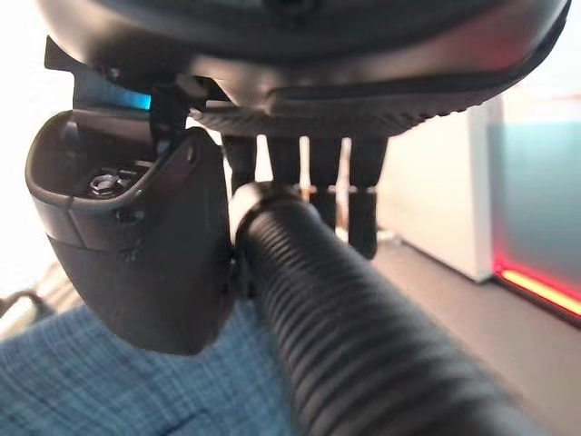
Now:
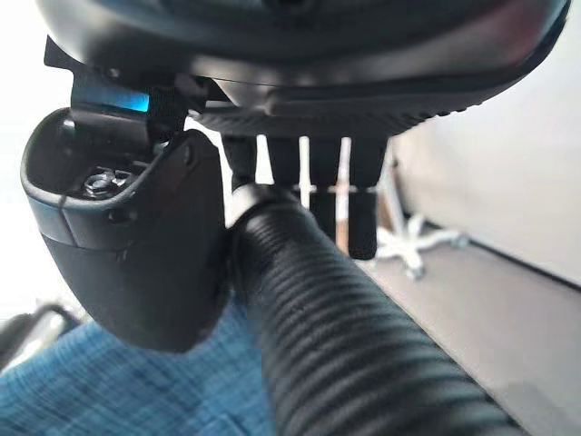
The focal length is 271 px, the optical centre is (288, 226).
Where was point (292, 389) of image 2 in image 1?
on the gripper
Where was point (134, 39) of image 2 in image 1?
on the gripper
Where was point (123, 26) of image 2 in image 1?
on the gripper
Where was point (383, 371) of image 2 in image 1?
on the gripper
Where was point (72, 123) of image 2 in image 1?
on the gripper
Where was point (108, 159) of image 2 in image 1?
on the gripper
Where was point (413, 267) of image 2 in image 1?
hidden
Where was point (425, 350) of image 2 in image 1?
on the gripper
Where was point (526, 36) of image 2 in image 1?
on the gripper
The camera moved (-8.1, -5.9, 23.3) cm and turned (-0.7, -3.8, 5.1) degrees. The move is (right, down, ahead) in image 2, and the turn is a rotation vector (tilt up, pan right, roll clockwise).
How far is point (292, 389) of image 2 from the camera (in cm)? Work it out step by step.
In image 1: it moves with the camera, so can't triangulate
Depth ≈ 4.7 cm
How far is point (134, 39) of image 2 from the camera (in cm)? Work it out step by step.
In image 1: it moves with the camera, so can't triangulate
Depth ≈ 4.4 cm
